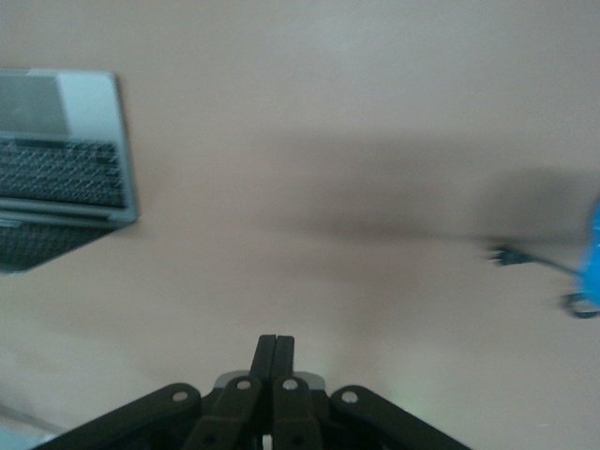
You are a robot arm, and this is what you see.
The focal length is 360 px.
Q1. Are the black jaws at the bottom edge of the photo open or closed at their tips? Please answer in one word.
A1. Closed

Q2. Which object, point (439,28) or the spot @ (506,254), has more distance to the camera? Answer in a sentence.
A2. The spot @ (506,254) lies farther out.

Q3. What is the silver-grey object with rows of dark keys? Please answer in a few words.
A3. A laptop computer

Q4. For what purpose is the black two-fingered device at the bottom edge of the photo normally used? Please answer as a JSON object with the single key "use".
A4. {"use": "gripping and picking up objects"}

